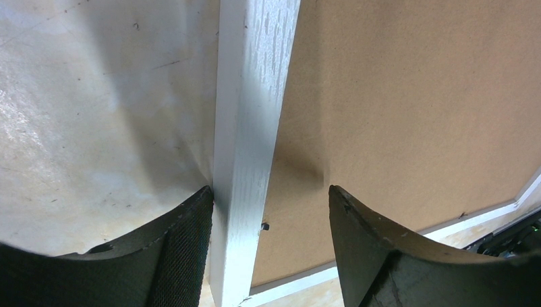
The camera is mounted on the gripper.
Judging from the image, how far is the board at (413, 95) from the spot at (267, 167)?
roughly 8.8 cm
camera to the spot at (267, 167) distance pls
roughly 12.8 cm
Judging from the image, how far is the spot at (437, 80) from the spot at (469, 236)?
roughly 33.4 cm
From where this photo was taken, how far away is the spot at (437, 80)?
roughly 15.3 cm
